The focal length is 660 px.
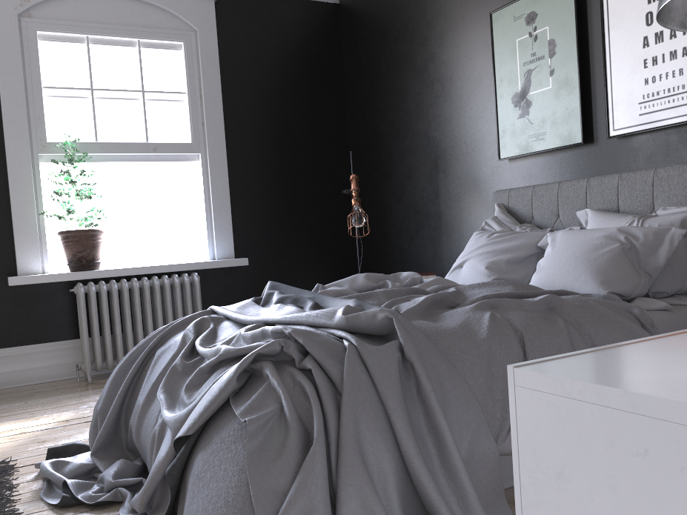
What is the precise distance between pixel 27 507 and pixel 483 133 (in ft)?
12.8

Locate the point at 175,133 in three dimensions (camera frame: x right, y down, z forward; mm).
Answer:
(-1527, -1123, 5984)

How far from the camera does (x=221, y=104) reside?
6.13 meters

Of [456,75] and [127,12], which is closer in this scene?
[456,75]

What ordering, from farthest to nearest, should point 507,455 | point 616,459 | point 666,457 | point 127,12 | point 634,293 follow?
point 127,12 > point 634,293 > point 507,455 > point 616,459 > point 666,457

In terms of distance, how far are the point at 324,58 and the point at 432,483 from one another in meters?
5.56

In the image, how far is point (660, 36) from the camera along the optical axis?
3.67 metres

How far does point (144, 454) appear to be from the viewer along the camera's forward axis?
115 inches

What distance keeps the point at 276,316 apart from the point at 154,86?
3904mm

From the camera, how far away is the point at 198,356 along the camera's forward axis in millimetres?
2813

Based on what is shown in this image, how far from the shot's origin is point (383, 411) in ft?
6.86

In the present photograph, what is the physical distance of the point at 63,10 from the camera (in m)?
5.54

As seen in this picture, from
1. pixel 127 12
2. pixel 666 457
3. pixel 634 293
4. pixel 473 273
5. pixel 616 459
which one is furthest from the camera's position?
pixel 127 12

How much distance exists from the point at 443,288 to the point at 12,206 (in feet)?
12.2

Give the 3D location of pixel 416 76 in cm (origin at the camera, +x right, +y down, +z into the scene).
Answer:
(64, -158, 579)

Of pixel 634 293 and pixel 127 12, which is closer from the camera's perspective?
pixel 634 293

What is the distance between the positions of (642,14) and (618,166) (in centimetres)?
86

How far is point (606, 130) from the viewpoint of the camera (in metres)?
4.01

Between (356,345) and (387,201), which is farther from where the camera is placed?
(387,201)

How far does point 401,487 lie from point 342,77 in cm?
553

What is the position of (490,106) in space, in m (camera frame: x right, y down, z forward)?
(1.11, -1.14, 4.99)

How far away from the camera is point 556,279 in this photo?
135 inches

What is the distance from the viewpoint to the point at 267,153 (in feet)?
21.3
